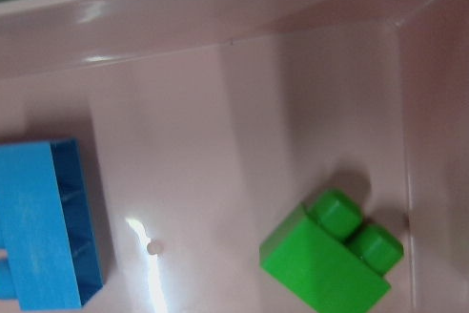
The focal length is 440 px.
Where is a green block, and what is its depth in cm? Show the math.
Location: (329, 274)
Opposite edges: (287, 218), (380, 297)
Apparent size = sqrt((380 - 287)^2 + (297 - 218)^2) = 122 px
Physical size: about 6.6 cm
Depth = focal length * physical size / apparent size = 440 * 6.6 / 122 = 23.8 cm
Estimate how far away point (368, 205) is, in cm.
25.5
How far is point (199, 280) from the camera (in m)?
0.27
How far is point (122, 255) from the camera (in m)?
0.27
